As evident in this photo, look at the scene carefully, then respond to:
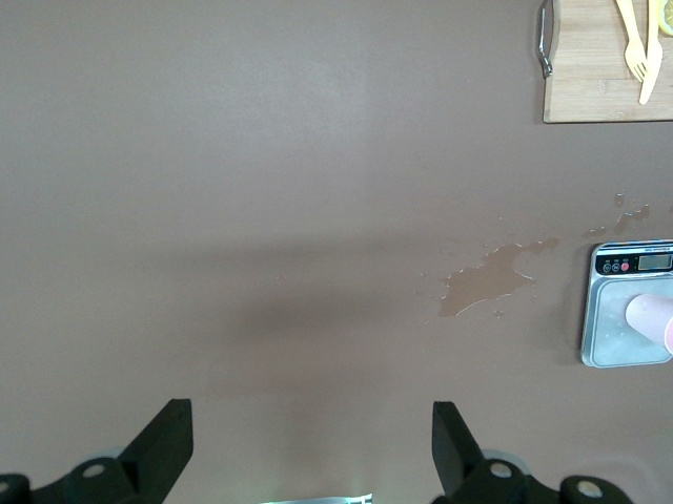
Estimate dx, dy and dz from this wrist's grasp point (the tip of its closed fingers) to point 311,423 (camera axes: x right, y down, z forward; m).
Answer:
(-0.034, 0.205, 0.483)

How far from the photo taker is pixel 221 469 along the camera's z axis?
651 mm

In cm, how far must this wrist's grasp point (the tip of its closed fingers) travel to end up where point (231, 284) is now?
44.4

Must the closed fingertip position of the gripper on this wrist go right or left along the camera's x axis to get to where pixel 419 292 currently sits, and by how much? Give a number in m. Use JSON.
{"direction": "right", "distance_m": 0.129}

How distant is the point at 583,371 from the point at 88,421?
0.790 meters

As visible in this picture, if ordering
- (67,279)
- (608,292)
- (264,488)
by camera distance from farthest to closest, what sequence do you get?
(264,488)
(608,292)
(67,279)

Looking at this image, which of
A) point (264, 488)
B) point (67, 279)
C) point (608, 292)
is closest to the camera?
point (67, 279)

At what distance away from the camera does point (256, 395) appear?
2.057ft

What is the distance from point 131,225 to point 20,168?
151 millimetres

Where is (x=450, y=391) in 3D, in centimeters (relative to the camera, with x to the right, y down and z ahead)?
(17.9, 21.8, 65.8)

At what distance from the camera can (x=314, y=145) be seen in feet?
1.807

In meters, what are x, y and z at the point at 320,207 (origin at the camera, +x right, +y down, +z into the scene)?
(-0.027, -0.069, 0.570)

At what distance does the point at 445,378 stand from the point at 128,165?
0.560 m

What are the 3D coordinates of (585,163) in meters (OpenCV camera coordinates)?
(0.360, -0.137, 0.593)

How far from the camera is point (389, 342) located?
0.628m

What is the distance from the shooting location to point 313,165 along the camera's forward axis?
1.826 feet

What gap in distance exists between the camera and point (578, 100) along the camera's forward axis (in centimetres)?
56.3

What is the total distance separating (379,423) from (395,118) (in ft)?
1.550

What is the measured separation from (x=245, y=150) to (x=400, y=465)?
56.1 cm

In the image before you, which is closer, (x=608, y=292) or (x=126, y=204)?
(x=126, y=204)

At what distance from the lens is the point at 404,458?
26.75 inches

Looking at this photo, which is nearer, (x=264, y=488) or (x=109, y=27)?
(x=109, y=27)

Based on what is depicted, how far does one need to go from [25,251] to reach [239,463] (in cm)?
44.3

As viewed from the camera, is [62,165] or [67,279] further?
[67,279]

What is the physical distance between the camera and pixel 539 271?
24.62 inches

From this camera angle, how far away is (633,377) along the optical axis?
2.252 feet

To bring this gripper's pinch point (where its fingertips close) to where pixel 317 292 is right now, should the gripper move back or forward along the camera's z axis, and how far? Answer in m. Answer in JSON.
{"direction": "forward", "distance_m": 0.434}
